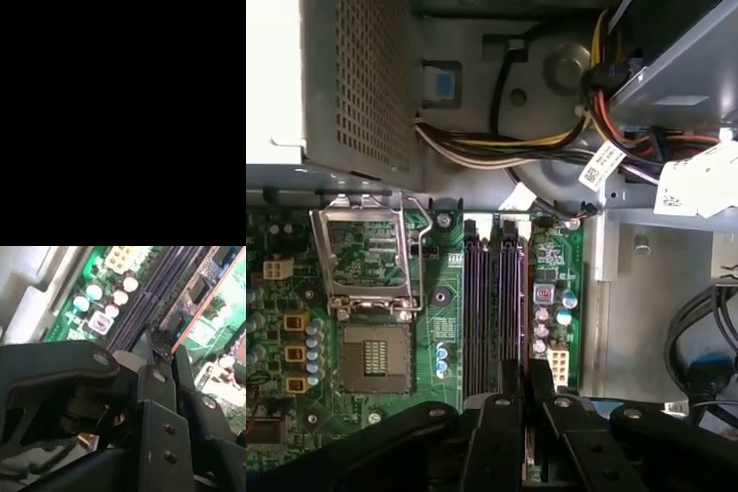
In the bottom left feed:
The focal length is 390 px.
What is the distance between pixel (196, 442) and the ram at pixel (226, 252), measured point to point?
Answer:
11.7 centimetres
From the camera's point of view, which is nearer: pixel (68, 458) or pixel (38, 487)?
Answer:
Pixel (38, 487)
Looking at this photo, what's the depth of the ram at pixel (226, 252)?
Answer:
18.9 centimetres
